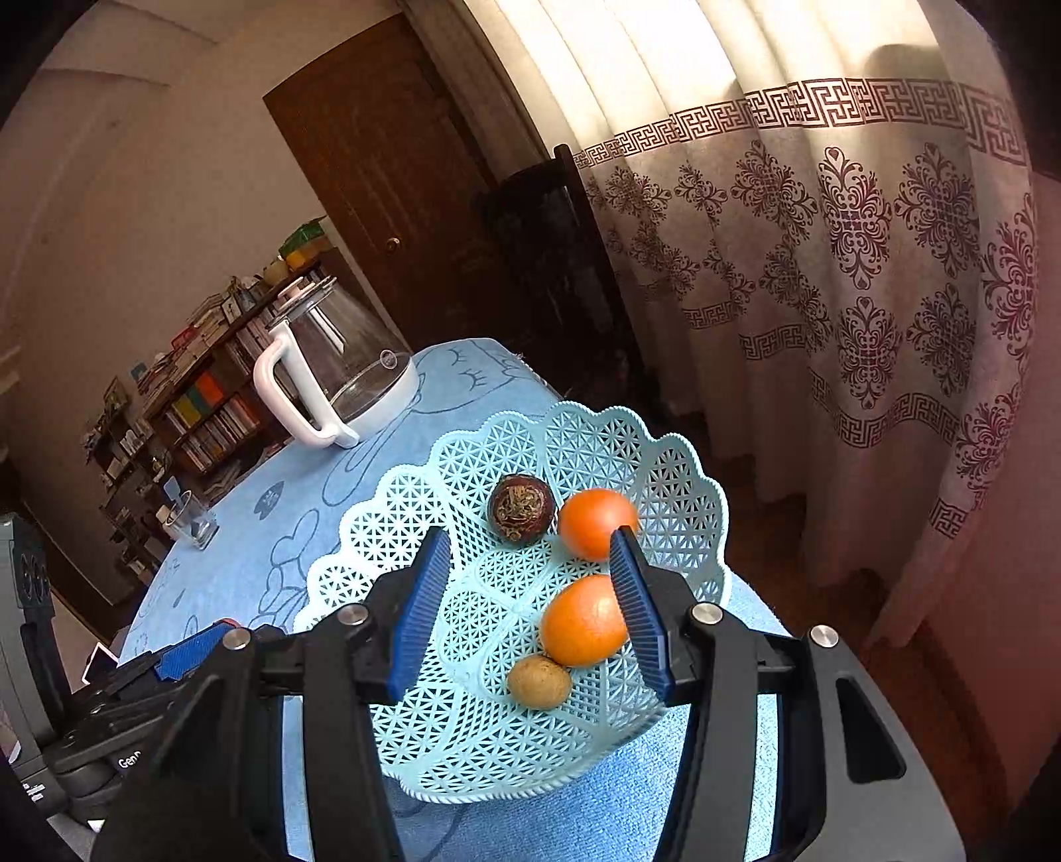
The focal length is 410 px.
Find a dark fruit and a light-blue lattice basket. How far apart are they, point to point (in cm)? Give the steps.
Dark fruit: pixel (521, 507), depth ≈ 22.5 cm
Light-blue lattice basket: pixel (458, 740), depth ≈ 13.7 cm
Difference in the image plane ≈ 9.5 cm
Depth difference = 22.5 − 13.7 = 8.8 cm
Distance = √(difference in the image plane² + depth difference²) = √(9.5² + 8.8²) = 12.9 cm
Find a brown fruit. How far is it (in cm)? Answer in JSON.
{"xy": [539, 683], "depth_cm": 14.2}
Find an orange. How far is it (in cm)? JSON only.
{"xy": [583, 626], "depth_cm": 14.9}
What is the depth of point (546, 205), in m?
1.065
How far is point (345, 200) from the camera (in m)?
1.610
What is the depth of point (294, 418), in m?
0.389
